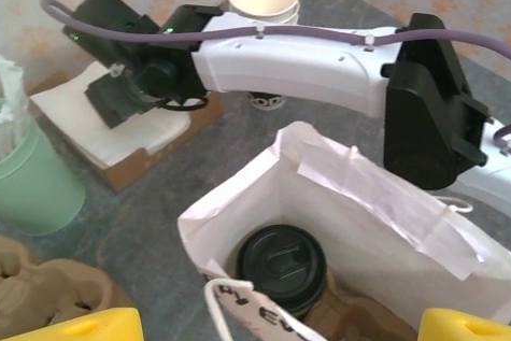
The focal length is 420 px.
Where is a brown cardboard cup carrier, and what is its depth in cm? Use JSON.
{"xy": [11, 283], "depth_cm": 42.1}
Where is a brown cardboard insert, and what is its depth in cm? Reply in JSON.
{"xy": [371, 335], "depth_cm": 46.9}
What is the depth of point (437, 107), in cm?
31.5
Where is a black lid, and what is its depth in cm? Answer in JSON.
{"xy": [282, 265], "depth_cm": 40.1}
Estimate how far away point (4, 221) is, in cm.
57.6
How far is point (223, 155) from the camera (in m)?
0.629
